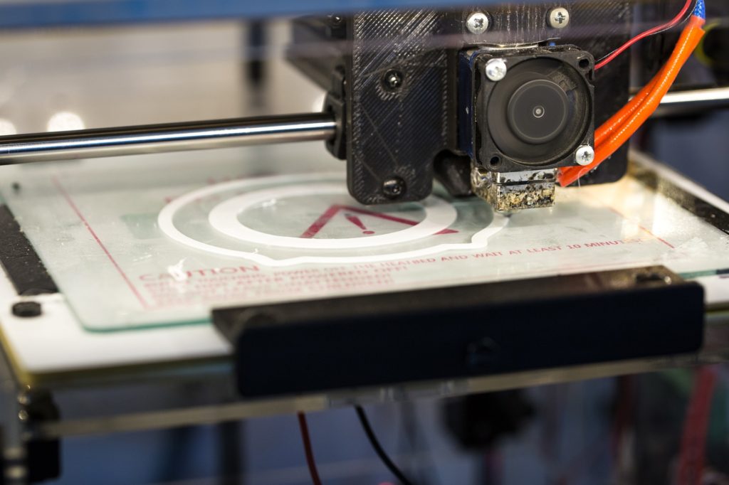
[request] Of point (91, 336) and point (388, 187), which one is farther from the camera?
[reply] point (388, 187)
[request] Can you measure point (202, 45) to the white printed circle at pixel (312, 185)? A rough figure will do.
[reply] approx. 4 inches
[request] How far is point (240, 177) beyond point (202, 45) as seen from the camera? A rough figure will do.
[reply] approx. 4 inches
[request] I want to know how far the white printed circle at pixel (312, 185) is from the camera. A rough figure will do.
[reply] approx. 19 inches
